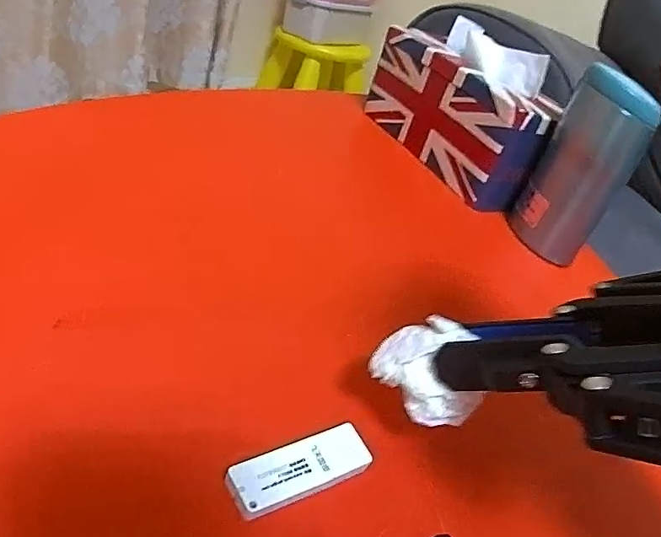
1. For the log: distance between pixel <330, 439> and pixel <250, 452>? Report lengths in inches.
around 1.3 inches
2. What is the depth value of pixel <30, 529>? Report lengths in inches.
around 5.4 inches
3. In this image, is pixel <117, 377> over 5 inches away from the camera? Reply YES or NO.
YES
